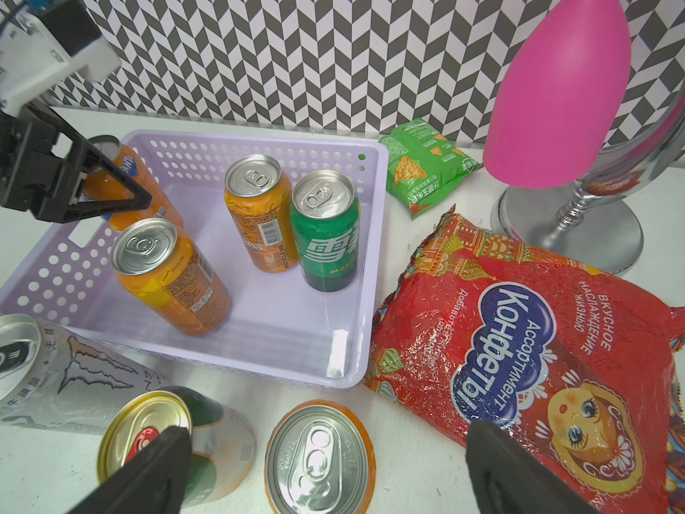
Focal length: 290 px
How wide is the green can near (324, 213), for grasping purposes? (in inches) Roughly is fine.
~2 inches.
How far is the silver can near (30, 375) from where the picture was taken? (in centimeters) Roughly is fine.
~16 centimeters.
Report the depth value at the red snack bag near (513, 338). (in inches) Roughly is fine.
~10 inches.
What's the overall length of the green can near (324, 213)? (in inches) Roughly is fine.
~5 inches.
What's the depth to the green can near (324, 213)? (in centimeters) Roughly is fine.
~24 centimeters.
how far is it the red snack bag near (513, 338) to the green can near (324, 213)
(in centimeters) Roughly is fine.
~19 centimeters.
